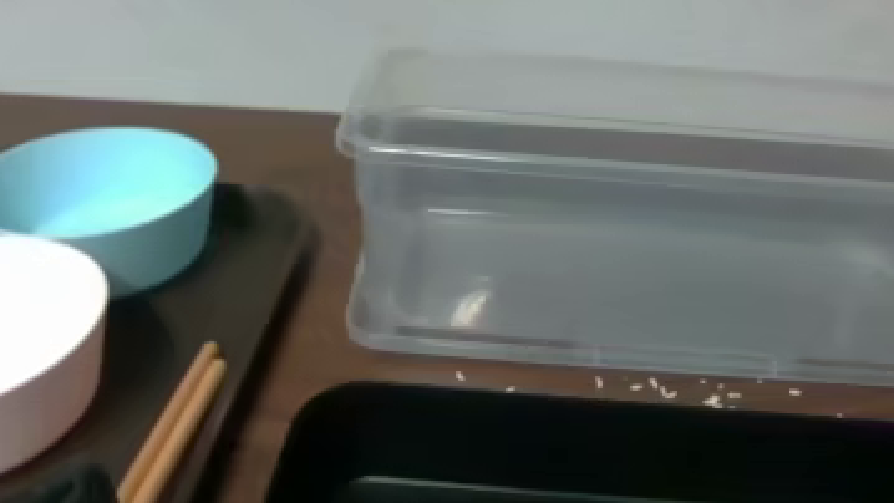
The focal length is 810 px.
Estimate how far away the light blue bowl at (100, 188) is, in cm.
43.3
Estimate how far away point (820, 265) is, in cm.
46.4
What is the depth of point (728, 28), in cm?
58.1
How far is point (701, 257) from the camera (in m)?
0.46
